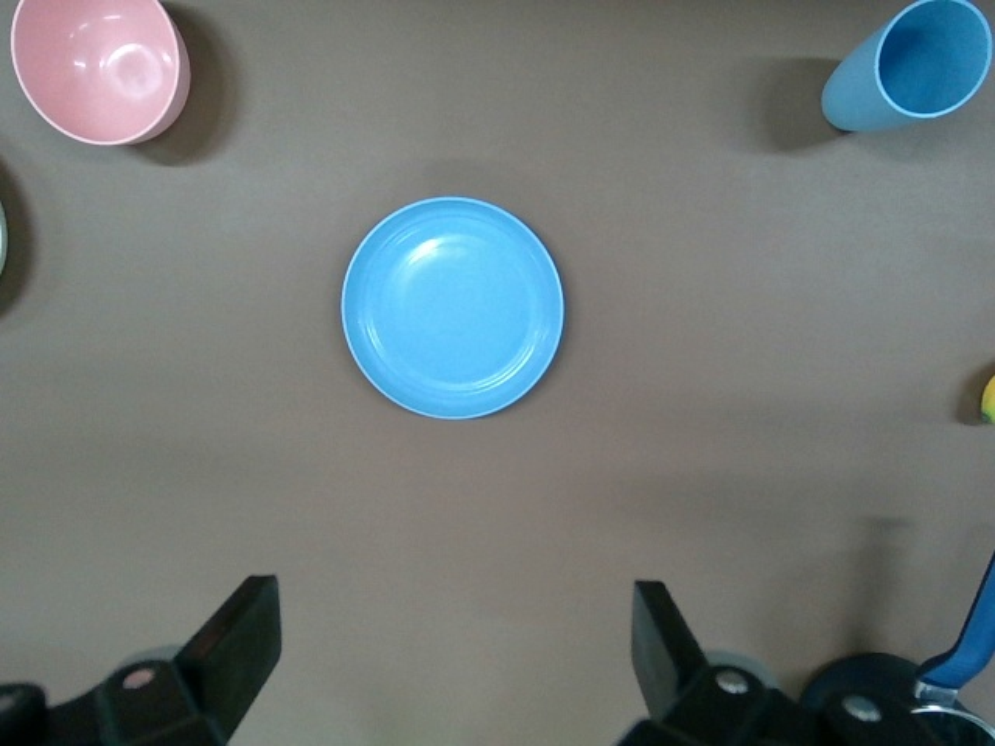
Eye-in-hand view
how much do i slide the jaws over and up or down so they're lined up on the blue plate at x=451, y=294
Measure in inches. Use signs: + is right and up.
-1.2, +3.5

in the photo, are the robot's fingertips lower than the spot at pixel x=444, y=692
no

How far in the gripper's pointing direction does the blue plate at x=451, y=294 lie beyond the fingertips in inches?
15.8

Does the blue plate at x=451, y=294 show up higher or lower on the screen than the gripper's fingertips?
higher

